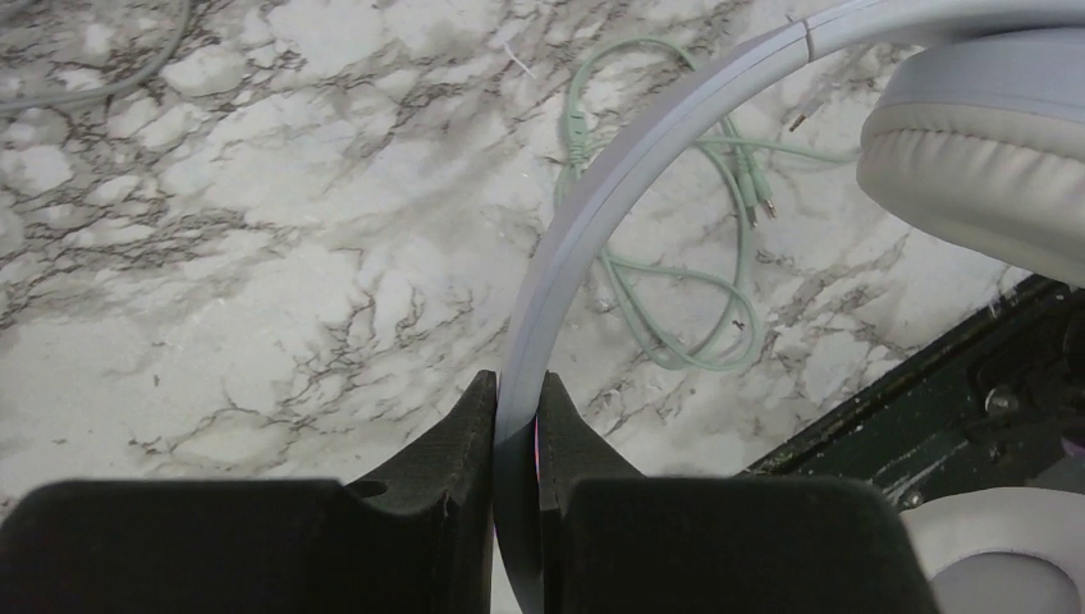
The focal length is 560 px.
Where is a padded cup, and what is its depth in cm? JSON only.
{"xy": [987, 154], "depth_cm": 9.8}
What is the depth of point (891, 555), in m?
0.031
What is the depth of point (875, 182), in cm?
11.7
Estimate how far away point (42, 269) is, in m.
0.276
